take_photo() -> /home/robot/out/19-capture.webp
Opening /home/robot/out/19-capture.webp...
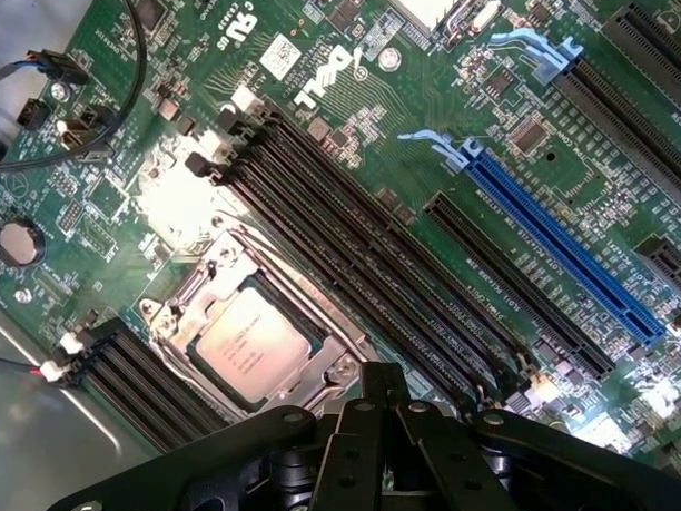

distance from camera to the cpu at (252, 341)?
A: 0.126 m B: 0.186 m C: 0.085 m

B: 0.186 m

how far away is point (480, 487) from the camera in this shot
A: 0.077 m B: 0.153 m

A: 0.077 m

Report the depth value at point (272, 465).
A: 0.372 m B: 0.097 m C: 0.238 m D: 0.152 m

B: 0.097 m

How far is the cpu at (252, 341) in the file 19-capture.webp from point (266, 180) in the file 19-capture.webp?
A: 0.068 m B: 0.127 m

A: 0.068 m

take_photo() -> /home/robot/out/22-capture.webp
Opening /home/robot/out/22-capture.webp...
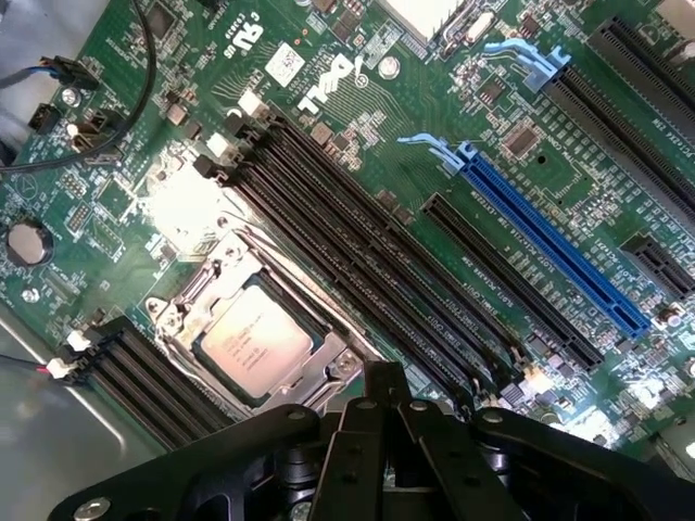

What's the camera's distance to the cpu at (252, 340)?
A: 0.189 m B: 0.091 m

A: 0.189 m

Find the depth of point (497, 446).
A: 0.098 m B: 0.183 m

A: 0.098 m

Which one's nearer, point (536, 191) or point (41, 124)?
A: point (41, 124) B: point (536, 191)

B: point (536, 191)

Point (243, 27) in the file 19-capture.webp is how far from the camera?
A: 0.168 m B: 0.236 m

A: 0.168 m

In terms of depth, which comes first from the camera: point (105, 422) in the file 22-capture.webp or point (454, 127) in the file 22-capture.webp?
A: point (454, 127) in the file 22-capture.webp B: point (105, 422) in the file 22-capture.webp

A: point (454, 127) in the file 22-capture.webp

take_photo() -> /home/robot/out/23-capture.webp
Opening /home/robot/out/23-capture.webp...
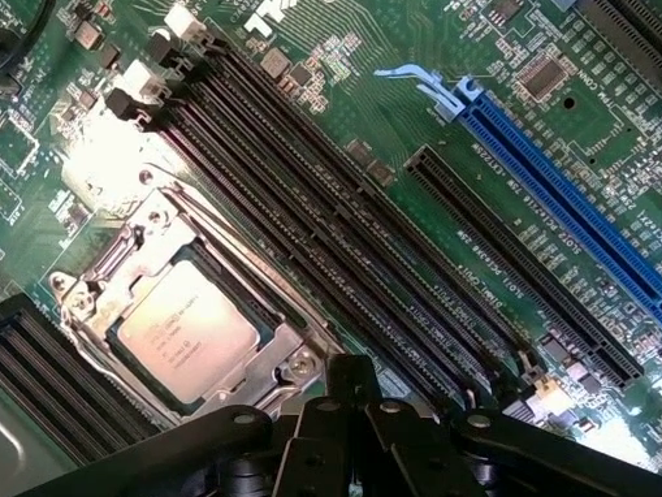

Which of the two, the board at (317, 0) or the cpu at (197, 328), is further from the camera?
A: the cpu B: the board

A: the cpu

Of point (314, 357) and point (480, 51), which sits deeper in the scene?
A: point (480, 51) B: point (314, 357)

B: point (314, 357)

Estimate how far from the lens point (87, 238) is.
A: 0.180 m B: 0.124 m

A: 0.180 m

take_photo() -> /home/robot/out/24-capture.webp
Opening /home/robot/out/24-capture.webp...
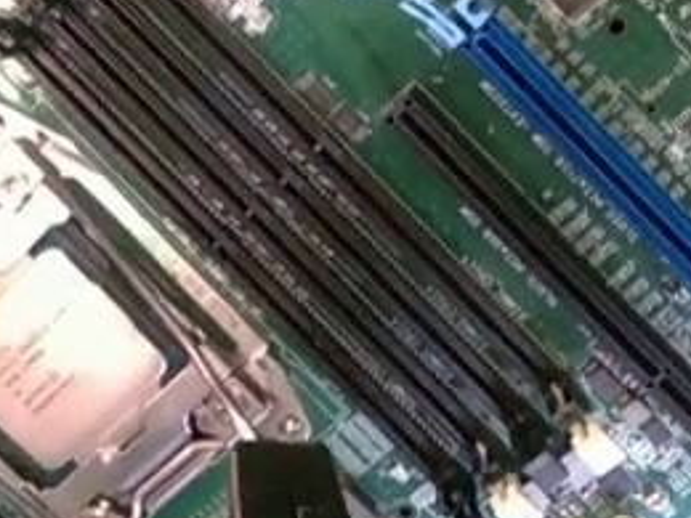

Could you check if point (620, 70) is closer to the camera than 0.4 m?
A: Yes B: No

A: Yes

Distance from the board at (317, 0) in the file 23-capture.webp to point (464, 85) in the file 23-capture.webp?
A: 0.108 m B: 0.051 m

B: 0.051 m

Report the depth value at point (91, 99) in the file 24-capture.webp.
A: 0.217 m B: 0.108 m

A: 0.217 m

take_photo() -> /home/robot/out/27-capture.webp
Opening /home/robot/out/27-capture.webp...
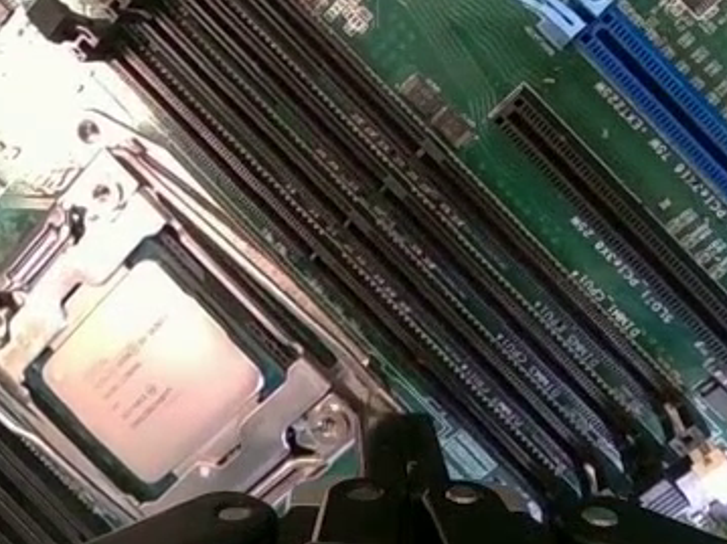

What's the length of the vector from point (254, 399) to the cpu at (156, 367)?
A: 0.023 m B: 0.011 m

A: 0.023 m

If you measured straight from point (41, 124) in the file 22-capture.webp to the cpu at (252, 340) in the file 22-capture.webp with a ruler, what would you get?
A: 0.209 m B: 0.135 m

B: 0.135 m

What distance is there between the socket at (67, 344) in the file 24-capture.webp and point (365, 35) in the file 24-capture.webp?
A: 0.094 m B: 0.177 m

A: 0.094 m

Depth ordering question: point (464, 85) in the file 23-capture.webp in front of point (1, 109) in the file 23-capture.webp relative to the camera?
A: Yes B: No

A: Yes

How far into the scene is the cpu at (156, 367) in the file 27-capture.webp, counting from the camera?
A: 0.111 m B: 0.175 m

B: 0.175 m

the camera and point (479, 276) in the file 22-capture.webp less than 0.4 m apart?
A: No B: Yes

B: Yes

